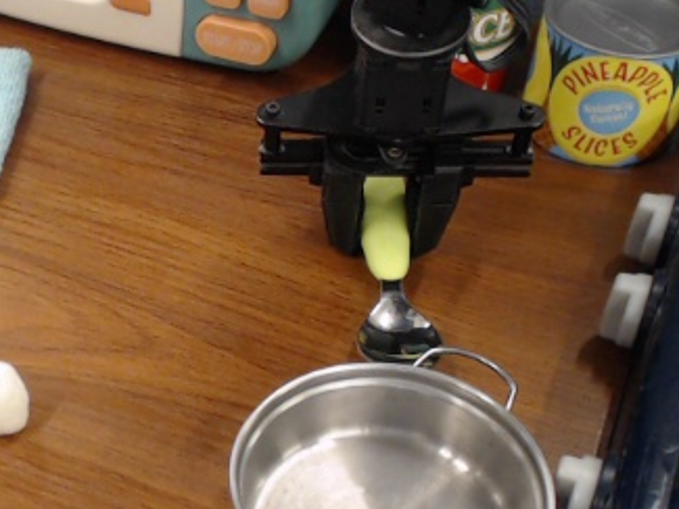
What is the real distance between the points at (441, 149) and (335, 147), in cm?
4.0
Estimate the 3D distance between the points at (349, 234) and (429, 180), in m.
0.040
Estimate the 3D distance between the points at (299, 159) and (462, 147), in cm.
6.0
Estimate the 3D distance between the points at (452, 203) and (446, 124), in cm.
3.4
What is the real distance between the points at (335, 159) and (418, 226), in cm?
5.7
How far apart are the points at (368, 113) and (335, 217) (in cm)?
5.3
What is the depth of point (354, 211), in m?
0.487
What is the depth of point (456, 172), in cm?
46.7
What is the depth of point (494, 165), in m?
0.476
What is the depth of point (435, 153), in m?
0.476
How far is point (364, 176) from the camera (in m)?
0.476
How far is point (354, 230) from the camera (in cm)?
49.7
